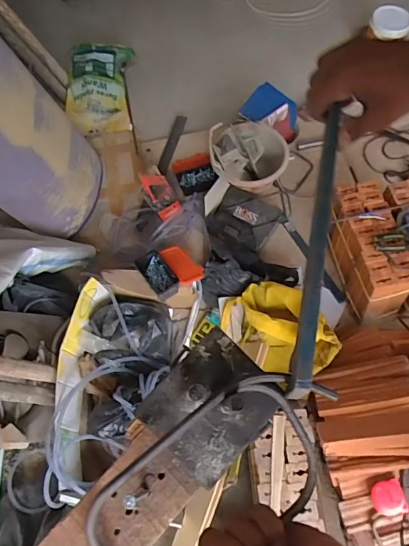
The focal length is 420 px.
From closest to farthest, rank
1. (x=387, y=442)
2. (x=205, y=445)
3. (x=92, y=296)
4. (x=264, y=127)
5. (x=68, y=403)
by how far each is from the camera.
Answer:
1. (x=205, y=445)
2. (x=387, y=442)
3. (x=68, y=403)
4. (x=92, y=296)
5. (x=264, y=127)

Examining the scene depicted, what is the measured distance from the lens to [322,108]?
416 mm

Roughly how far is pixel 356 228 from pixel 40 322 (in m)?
0.943

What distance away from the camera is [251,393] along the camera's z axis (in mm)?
312

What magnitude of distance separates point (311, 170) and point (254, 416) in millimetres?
1322

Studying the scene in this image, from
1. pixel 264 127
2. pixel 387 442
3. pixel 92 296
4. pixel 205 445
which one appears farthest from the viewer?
pixel 264 127

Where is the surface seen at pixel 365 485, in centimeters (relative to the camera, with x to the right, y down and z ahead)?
(36.2, 47.6, 93.7)

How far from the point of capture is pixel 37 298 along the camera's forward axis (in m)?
1.201

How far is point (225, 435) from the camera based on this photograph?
309 millimetres

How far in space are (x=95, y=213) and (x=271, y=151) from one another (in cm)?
63.5

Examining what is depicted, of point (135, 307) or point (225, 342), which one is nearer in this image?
point (225, 342)

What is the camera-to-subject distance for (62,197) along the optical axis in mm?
1312

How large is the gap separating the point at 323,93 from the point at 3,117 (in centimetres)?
97.2

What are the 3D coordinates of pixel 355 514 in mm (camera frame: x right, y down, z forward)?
(341, 544, 939)

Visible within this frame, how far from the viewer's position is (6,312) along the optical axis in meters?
1.143

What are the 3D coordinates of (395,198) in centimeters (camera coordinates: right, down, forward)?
(55.5, -21.6, 121.1)

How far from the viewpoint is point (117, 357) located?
3.643 feet

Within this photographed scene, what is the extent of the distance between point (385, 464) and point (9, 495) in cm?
92.8

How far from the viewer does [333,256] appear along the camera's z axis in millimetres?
1382

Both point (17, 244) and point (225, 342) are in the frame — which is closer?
point (225, 342)

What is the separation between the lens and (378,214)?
119.3 cm

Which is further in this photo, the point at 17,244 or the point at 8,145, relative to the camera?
the point at 17,244

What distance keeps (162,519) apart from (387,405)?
782mm
